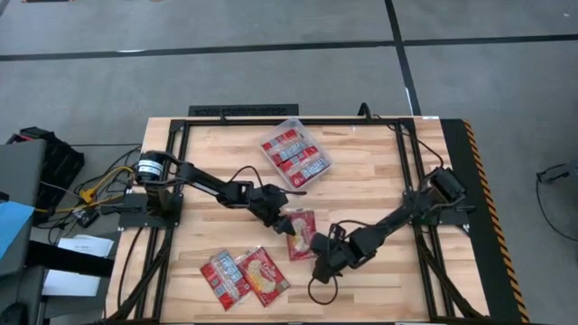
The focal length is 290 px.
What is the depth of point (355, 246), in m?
0.747
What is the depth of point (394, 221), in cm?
68.9
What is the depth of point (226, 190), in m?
0.819
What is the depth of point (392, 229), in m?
0.692
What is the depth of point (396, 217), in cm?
68.5
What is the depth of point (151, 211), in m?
0.897
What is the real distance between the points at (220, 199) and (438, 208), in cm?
56.8
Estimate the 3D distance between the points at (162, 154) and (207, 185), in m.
0.135
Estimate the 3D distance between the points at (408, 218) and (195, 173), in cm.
52.5
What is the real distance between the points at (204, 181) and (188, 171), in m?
0.054
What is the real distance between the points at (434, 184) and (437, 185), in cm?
0.7
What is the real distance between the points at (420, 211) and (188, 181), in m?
0.551
